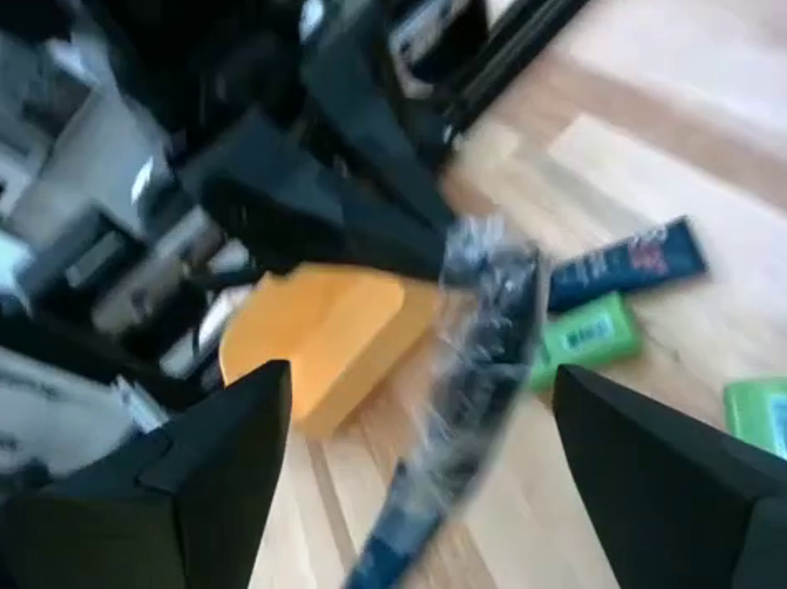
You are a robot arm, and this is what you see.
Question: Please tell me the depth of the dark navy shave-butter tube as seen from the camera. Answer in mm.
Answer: 332 millimeters

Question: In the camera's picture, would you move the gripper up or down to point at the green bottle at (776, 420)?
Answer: Down

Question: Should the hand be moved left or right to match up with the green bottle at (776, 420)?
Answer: Right

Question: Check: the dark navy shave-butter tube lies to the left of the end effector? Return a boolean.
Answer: False

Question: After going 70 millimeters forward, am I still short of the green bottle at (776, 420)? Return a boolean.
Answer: True

